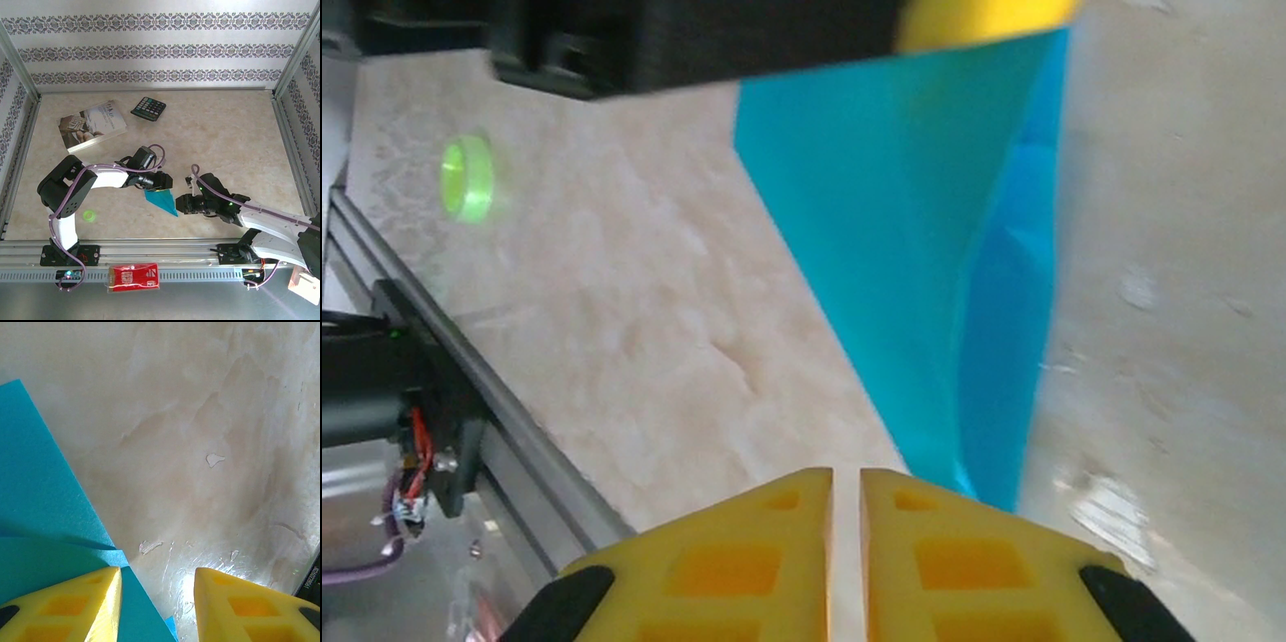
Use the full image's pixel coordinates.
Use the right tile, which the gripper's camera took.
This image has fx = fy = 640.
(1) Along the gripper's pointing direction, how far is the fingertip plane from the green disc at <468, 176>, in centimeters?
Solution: 23.9 cm
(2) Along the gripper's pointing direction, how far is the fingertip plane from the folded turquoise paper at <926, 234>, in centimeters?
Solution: 6.4 cm
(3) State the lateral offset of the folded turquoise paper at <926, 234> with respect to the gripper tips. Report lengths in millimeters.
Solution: right: 18 mm
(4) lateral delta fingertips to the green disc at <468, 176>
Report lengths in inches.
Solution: left: 7.5 in
